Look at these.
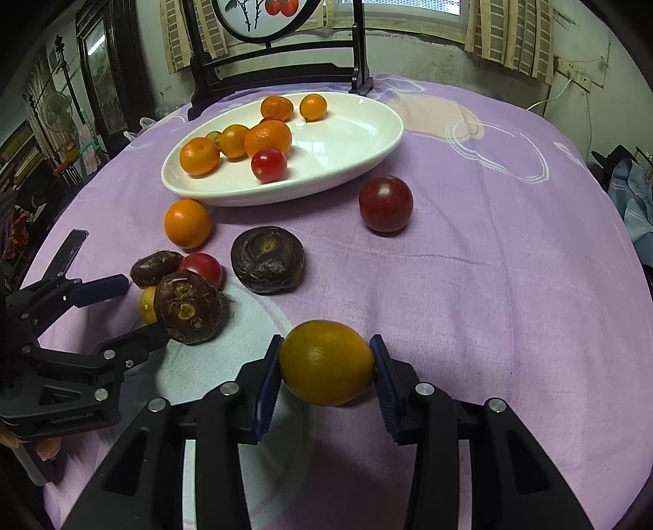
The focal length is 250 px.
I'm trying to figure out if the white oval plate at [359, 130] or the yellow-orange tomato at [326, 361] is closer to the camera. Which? The yellow-orange tomato.
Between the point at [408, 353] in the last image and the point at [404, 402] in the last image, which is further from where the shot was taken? The point at [408, 353] in the last image.
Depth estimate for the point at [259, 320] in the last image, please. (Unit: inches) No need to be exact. 6 inches.
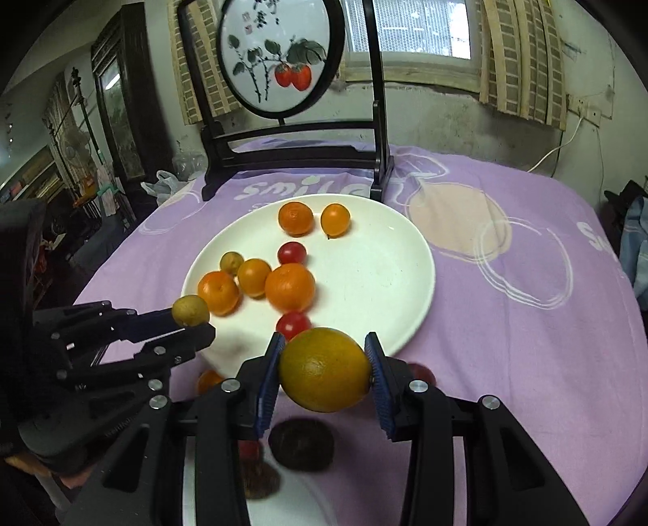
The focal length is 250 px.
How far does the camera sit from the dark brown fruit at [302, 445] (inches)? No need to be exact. 5 inches.
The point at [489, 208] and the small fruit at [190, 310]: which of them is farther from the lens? The point at [489, 208].
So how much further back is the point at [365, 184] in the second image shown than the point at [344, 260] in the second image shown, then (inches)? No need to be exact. 4 inches.
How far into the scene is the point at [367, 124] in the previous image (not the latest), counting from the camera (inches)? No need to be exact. 10 inches.
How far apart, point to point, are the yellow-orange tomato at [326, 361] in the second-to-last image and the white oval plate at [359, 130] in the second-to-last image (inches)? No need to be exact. 10 inches.
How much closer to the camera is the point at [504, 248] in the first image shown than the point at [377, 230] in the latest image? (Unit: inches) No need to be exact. 5 inches.
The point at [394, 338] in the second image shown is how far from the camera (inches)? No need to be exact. 7 inches.
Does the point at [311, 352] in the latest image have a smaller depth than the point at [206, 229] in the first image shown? Yes.
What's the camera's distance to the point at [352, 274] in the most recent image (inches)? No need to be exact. 10 inches.
